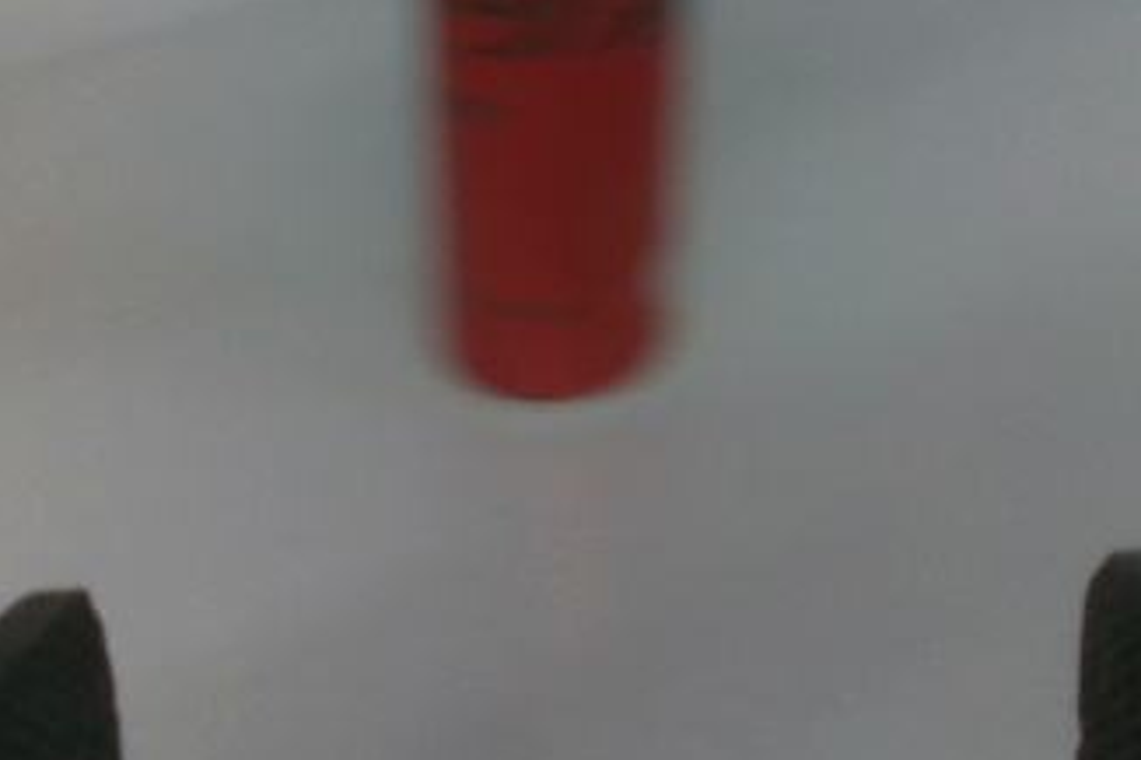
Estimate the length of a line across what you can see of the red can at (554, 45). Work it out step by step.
Real size: about 4.8 cm
Edge pixels: (439, 45), (673, 45)
Size in the image = 673 - 439 = 234 px
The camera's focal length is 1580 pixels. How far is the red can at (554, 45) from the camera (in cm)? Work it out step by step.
Depth = focal length * real size / size in the image = 1580 * 4.8 / 234 = 32.4 cm
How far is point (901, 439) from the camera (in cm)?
36.8
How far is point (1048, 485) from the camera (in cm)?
35.0
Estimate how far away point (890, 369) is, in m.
0.395
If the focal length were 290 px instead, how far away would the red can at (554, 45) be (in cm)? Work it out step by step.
Depth = focal length * real size / size in the image = 290 * 4.8 / 234 = 5.9 cm
